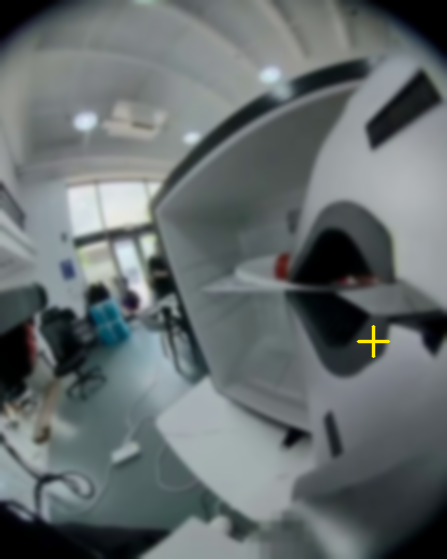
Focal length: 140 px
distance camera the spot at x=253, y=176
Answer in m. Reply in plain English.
The camera is 0.17 metres from the spot at x=253, y=176.
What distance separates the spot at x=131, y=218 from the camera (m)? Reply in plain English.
Depth: 3.57 metres.
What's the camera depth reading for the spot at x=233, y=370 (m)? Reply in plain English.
Its depth is about 0.31 metres.
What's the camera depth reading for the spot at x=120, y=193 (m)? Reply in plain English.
3.26 metres.
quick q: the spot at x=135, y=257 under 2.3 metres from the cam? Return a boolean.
False
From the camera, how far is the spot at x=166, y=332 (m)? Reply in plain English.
Maybe 1.47 metres.
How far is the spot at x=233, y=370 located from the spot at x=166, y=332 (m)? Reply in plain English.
roughly 1.39 metres
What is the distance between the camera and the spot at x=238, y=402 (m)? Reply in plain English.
About 0.26 metres.
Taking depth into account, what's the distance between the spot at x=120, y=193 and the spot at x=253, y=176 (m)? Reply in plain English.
Just about 5.00 metres.
